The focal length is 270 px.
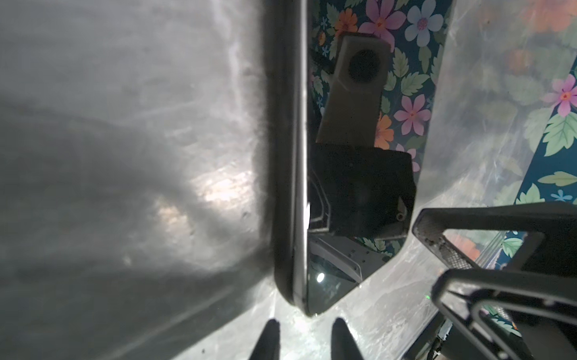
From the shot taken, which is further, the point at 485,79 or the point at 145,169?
the point at 485,79

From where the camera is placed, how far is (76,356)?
6.9 centimetres

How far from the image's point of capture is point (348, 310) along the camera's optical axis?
16.2 cm

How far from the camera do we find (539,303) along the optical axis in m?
0.082

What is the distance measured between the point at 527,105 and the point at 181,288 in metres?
0.375

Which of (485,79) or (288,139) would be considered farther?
(485,79)

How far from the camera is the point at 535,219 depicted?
4.70 inches

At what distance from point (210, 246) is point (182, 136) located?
0.033 meters

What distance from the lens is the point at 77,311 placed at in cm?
6.5

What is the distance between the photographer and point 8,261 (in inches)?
2.13

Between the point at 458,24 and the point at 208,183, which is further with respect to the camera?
the point at 458,24

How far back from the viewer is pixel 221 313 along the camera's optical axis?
3.73 inches

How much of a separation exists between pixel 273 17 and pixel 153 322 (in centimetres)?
8.5

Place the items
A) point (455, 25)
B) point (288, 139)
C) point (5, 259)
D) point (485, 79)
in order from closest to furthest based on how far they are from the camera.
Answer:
point (5, 259) → point (288, 139) → point (455, 25) → point (485, 79)

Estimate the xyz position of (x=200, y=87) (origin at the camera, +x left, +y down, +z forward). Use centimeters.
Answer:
(2.0, -2.0, 6.4)

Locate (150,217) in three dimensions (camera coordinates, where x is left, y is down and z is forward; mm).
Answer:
(33, 8, 67)

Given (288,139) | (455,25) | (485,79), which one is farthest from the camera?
(485,79)

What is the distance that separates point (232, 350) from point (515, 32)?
25.1 cm

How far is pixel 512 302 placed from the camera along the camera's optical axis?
0.279 ft

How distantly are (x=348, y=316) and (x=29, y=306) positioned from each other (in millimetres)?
153

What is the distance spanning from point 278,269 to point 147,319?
4.3 centimetres

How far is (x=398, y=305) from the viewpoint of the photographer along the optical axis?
0.226 metres

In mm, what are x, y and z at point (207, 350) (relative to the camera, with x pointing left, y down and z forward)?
(29, 57, 97)
